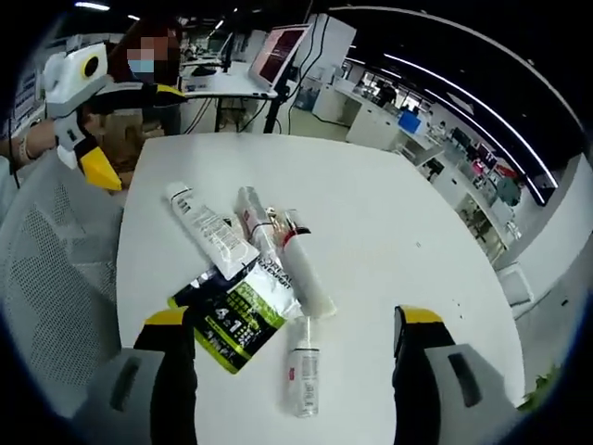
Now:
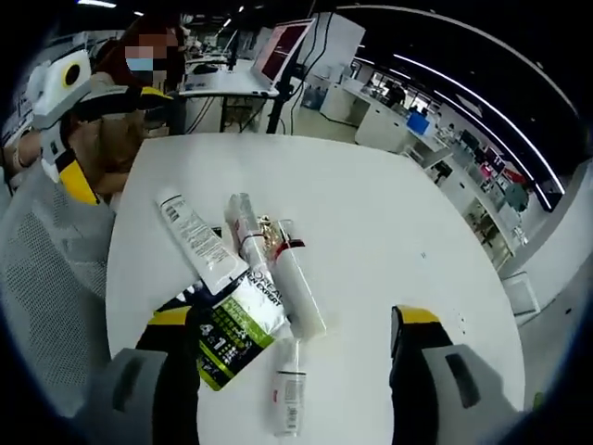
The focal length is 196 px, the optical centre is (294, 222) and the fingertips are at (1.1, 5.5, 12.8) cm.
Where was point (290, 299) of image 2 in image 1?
[299, 281]
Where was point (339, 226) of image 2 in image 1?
[339, 218]
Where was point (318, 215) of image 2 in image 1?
[319, 207]
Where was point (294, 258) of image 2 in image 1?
[300, 244]
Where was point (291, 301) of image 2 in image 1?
[300, 284]
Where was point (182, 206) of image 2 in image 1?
[192, 199]
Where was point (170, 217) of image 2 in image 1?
[181, 209]
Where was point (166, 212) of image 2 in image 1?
[177, 205]
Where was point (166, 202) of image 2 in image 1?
[177, 195]
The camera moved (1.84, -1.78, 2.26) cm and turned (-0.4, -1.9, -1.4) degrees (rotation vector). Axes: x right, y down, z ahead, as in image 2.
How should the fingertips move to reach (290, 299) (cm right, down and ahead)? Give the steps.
Match in image 1: (299, 281)
Lens distortion: too large to triangulate
Depth ≈ 23.1 cm
Right of the camera ≈ -0.5 cm
Down from the camera ≈ 9.6 cm
From the fingertips = (right, down, depth) − fingertips = (-0.5, 9.6, 23.1) − (1.1, 5.5, 12.8) = (-1.6, 4.1, 10.3) cm
Between the fingers? no
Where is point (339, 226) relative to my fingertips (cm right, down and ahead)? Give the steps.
Match in image 1: (339, 218)
Lens distortion: small
With the camera's turn undone = (339, 218) rotated by (0.4, 1.9, 1.4) degrees = (346, 218)
Parallax in y = 218 − 226 = -8 px, too small to triangulate
Depth ≈ 35.8 cm
Right of the camera ≈ 8.4 cm
Down from the camera ≈ 0.8 cm
From the fingertips = (right, down, depth) − fingertips = (8.4, 0.8, 35.8) − (1.1, 5.5, 12.8) = (7.3, -4.7, 23.0) cm
Between the fingers? no
